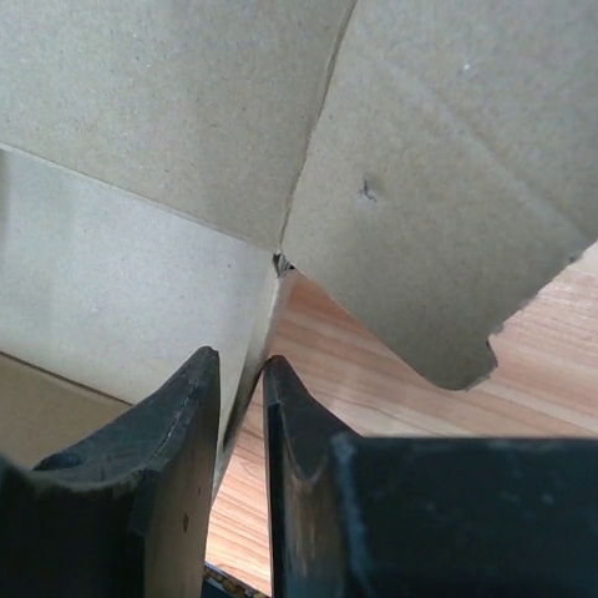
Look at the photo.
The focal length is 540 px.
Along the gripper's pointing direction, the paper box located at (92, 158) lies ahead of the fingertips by 24 millimetres.
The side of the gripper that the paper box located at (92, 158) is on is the left.
